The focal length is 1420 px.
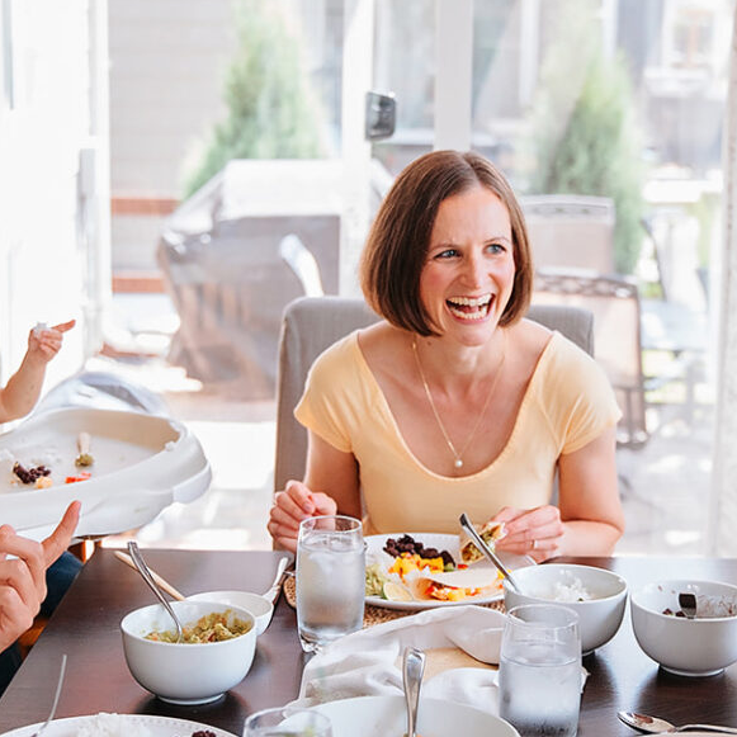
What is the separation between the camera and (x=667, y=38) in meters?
3.54

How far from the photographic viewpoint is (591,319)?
8.75 feet

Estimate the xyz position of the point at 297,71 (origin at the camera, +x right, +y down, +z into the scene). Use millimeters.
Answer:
(-185, -772, 3676)

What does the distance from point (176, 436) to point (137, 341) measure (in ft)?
4.21

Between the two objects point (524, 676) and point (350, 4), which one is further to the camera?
point (350, 4)

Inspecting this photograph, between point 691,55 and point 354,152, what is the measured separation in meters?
0.89

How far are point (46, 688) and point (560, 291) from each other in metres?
2.30

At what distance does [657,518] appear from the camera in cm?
375

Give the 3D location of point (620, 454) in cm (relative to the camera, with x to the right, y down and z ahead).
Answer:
(66, 23, 372)

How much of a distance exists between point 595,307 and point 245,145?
1.01m

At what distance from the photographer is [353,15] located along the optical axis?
3616mm

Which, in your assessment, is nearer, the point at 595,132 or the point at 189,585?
the point at 189,585

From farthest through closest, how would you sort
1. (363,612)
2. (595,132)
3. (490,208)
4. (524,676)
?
(595,132)
(490,208)
(363,612)
(524,676)

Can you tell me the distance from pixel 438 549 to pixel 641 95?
1.94 meters

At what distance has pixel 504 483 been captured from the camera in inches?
88.9

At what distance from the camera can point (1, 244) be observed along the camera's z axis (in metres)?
3.58

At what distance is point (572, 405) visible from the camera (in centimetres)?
232

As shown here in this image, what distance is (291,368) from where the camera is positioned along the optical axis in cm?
264

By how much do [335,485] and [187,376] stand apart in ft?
5.05

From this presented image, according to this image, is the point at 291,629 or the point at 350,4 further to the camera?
the point at 350,4

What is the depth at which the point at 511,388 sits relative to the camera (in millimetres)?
2368

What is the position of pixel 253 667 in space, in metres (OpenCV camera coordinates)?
(-0.13, 0.34, 1.62)

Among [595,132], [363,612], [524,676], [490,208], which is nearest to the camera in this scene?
[524,676]
